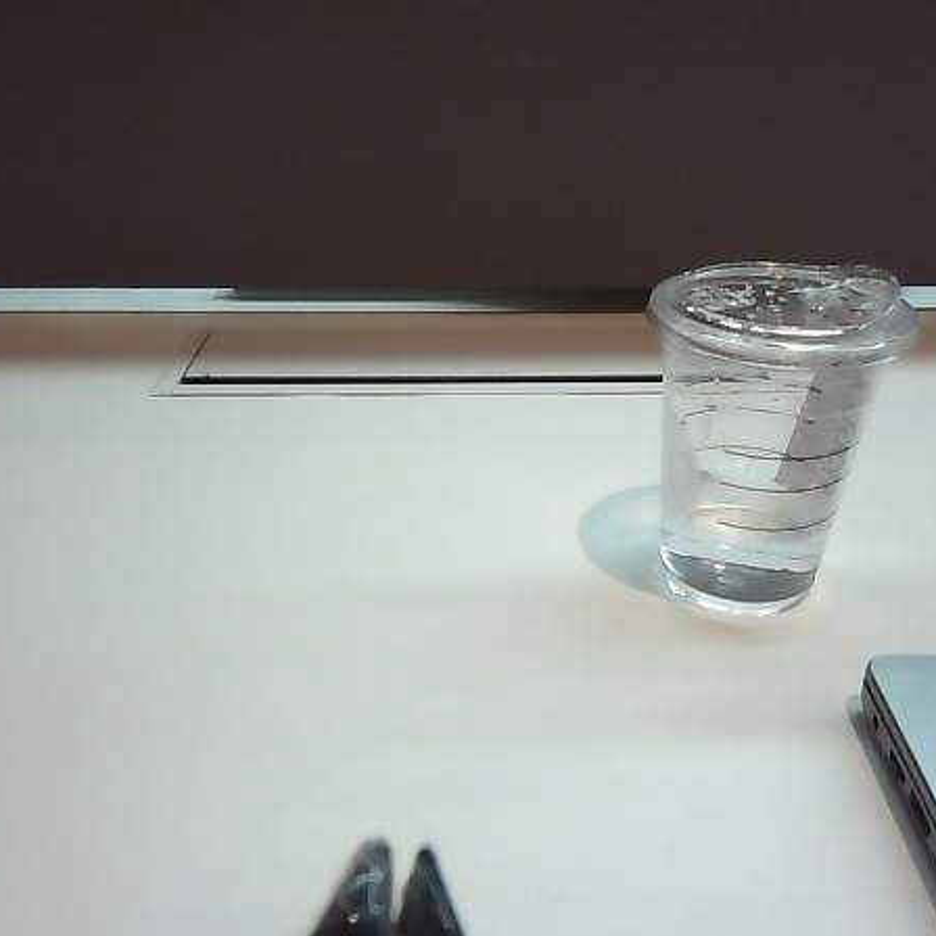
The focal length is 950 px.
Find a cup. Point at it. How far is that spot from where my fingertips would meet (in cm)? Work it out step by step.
Where the fingertips would meet: pixel (399, 884), depth ≈ 9.5 cm
Cup: pixel (774, 345), depth ≈ 32.8 cm
Ahead = object depth − fingertip depth = 32.8 − 9.5 = 23.3 cm
Right of the fingertips ≈ 10.7 cm
Down from the fingertips ≈ -9.3 cm
Distance = √(ahead² + right² + down²) = √(23.3² + 10.7² + (-9.3)²) = 27.3 cm
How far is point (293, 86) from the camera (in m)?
0.622
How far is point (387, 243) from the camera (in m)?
0.683
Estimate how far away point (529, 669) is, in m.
0.363
